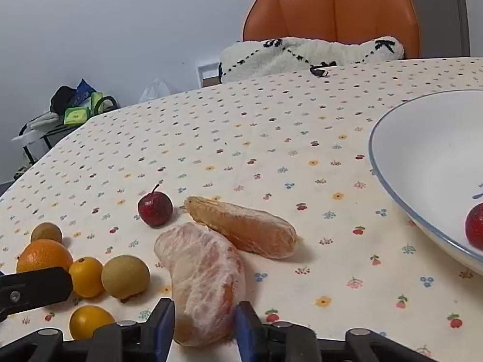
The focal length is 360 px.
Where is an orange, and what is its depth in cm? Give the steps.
Pixel: (87, 270)
Edges: (85, 257), (87, 297)
Size in the image = sqrt((87 - 85)^2 + (297 - 257)^2) = 40 px
Actual size: about 2.5 cm
Distance from the camera = focal length * actual size / size in the image = 360 * 2.5 / 40 = 22.5 cm
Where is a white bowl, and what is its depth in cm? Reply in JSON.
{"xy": [435, 147], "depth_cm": 21.2}
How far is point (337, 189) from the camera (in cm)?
23.4
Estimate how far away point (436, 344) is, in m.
0.126
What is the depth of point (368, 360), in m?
0.073
